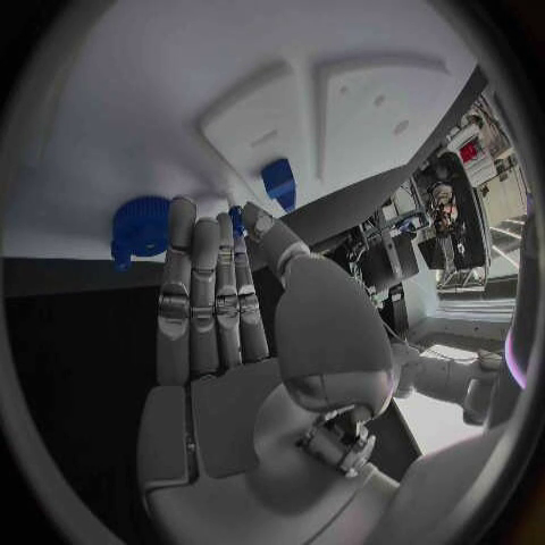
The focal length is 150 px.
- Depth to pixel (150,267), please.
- Approximately 19 centimeters
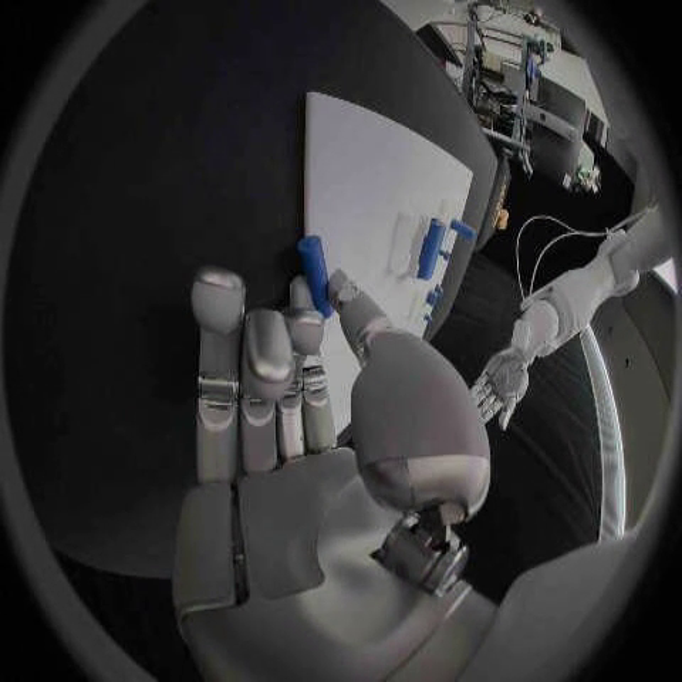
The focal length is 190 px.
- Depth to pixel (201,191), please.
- Approximately 6 centimeters
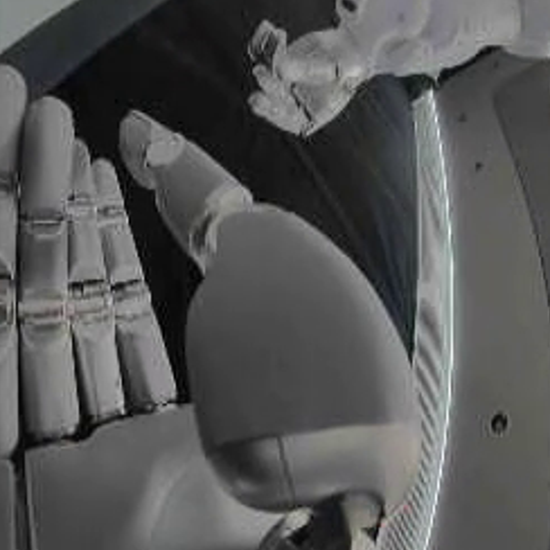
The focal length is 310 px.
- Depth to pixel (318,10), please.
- Approximately 176 centimeters
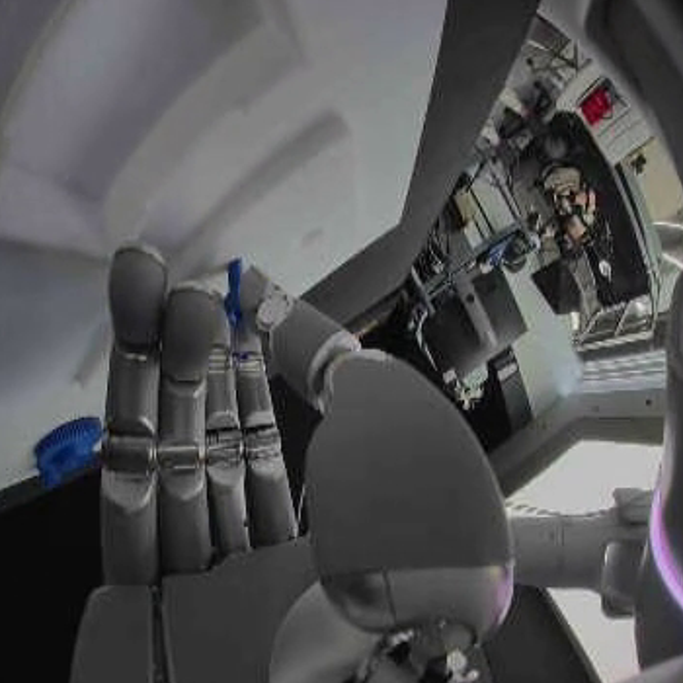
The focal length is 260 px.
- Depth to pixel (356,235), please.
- Approximately 21 centimeters
